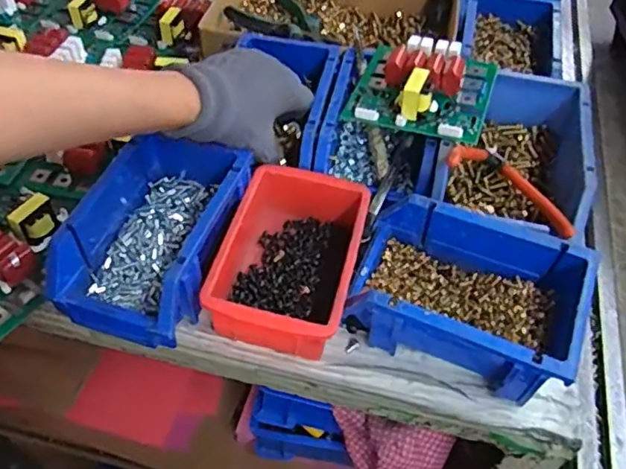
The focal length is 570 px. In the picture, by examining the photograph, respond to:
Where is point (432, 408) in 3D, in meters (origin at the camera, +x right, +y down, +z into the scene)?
(0.085, 0.124, 0.404)

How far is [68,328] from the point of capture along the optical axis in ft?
1.499

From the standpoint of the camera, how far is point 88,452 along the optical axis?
75.0 centimetres

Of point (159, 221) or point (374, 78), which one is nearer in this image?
point (159, 221)

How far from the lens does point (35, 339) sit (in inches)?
31.29

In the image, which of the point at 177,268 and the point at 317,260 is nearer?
the point at 177,268

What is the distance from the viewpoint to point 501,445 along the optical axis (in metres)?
0.420

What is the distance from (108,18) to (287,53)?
0.282 metres

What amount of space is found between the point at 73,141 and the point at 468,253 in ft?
0.967

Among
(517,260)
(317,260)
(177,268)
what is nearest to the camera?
(177,268)

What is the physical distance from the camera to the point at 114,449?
0.731 meters

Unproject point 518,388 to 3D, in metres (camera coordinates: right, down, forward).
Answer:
(0.141, 0.106, 0.389)

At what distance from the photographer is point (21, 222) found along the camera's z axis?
45.6 centimetres

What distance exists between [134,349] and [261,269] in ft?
0.394

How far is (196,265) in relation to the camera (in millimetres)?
397

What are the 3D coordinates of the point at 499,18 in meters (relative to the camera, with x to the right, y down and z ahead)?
(0.212, -0.245, 0.642)

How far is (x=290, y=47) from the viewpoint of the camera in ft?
1.843

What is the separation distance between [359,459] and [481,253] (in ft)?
0.905

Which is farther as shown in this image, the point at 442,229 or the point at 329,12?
the point at 329,12

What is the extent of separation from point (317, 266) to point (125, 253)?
154 mm

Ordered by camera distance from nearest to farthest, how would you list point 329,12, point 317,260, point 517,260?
1. point 517,260
2. point 317,260
3. point 329,12

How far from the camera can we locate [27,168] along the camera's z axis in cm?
52.4

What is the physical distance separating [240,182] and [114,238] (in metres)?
0.112
